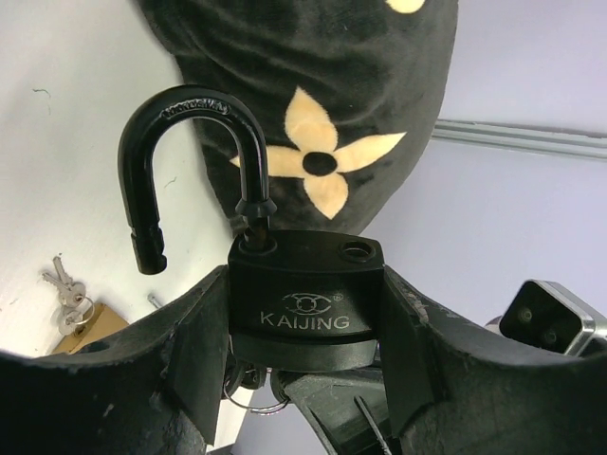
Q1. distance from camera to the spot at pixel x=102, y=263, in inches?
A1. 12.4 in.

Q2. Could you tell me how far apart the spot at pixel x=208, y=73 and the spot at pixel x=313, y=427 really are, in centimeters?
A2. 28.2 cm.

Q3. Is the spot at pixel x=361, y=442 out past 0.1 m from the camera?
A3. Yes.

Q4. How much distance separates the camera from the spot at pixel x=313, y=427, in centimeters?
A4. 16.3 cm.

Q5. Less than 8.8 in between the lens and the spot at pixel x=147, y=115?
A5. Yes.

